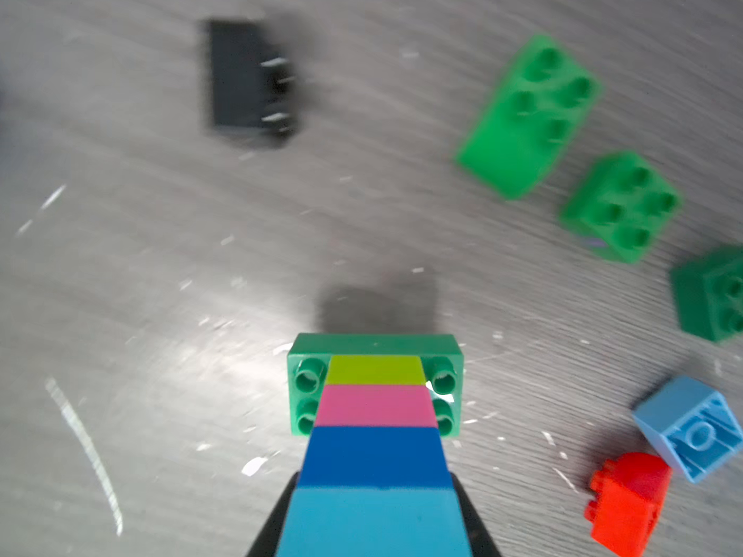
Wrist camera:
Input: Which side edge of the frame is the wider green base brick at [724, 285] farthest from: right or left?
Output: Left
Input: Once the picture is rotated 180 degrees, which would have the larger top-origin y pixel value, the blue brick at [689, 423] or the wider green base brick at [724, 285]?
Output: The wider green base brick
